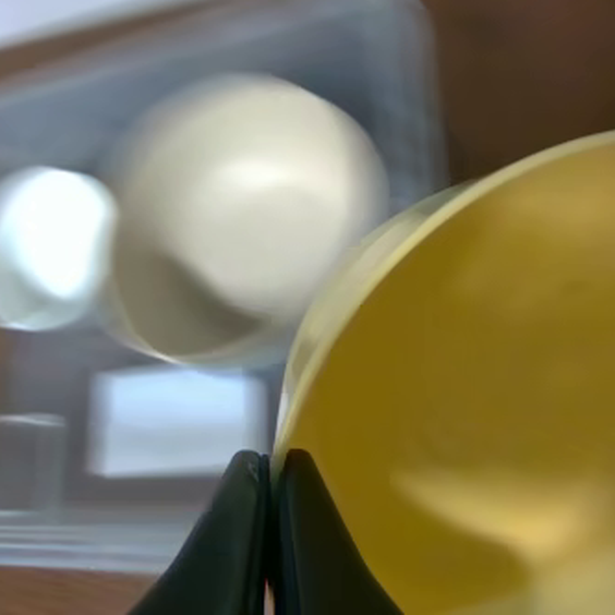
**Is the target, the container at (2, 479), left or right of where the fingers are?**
Left!

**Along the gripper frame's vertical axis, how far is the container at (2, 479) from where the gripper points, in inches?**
It's 10.0 in down in the gripper's frame.

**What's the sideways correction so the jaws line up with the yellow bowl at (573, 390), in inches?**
Should be 2.8 in right.

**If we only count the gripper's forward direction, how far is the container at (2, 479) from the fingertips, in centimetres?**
27.6 cm in the pointing direction.

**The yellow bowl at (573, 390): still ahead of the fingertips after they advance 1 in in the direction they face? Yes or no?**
yes

